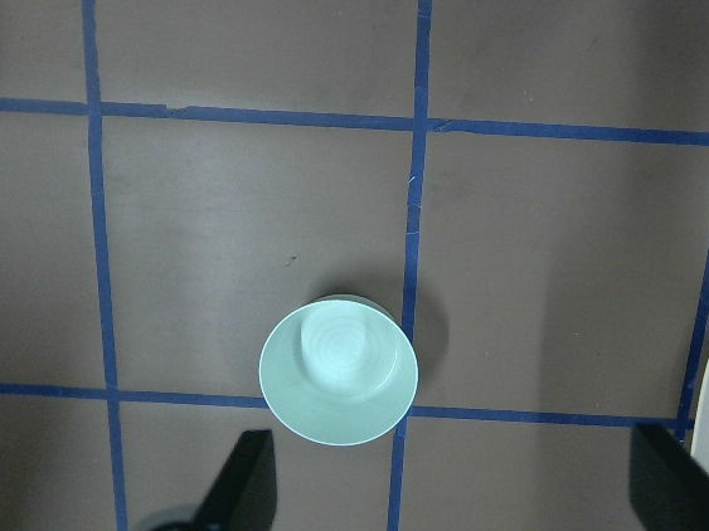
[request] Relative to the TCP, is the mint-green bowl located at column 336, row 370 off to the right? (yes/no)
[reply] no
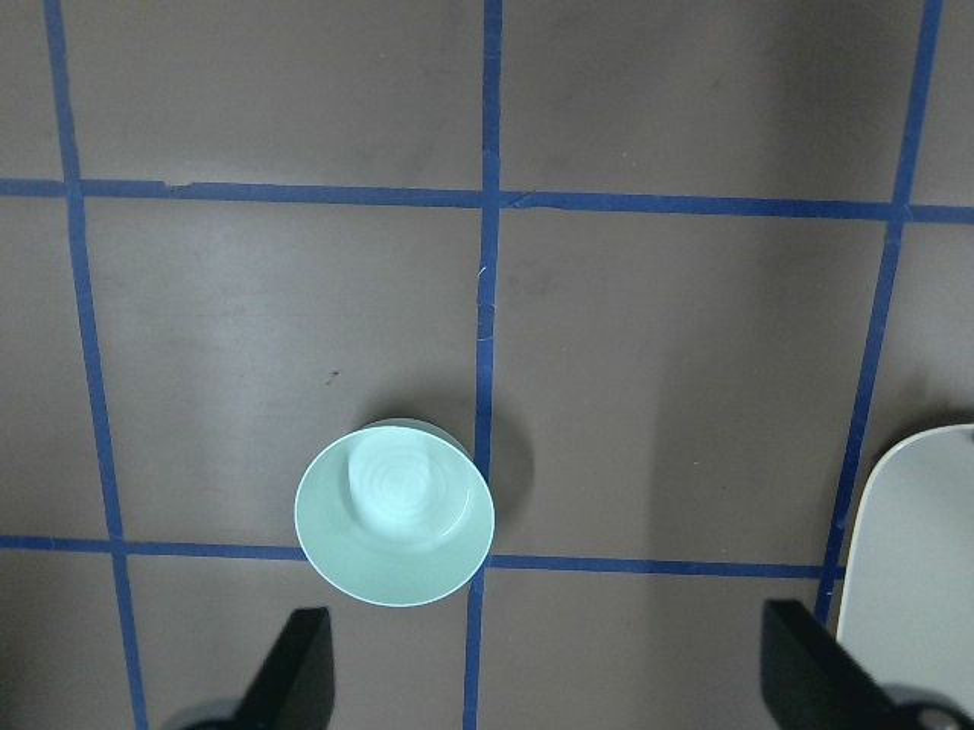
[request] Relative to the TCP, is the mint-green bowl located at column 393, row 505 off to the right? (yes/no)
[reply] no
